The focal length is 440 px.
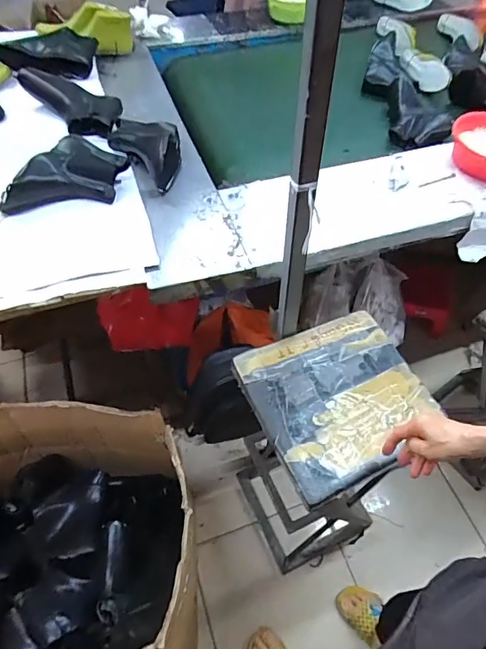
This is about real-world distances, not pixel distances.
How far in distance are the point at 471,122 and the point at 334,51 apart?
2.348 ft

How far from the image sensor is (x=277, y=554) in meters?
1.224

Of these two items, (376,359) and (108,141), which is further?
(108,141)

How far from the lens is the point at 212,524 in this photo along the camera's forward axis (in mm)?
1281

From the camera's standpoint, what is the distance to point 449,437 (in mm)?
573

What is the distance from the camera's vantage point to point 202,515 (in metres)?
1.289

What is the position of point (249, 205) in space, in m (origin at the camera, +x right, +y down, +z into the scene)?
(0.014, -0.251, 0.937)

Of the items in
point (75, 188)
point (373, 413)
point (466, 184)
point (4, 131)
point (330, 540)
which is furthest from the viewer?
point (330, 540)

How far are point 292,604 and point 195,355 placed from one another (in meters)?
0.727

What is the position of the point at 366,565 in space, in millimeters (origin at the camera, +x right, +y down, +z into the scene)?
(354, 688, 1240)

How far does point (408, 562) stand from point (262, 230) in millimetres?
1038

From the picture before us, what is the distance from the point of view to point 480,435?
0.552 m

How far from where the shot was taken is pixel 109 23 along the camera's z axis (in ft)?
4.363

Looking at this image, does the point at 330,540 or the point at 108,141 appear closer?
the point at 108,141

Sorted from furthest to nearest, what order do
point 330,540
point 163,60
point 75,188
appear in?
point 163,60 > point 330,540 > point 75,188

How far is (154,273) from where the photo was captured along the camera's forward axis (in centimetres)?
82.2

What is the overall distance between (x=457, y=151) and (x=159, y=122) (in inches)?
28.60

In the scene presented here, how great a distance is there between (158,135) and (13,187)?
340 millimetres

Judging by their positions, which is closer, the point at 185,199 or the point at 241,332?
the point at 185,199

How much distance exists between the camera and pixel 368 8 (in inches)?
67.63

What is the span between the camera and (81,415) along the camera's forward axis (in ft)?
3.187

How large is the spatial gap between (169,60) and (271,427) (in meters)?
1.407

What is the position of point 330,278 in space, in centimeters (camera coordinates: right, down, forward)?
(25.7, -13.2, 128.0)
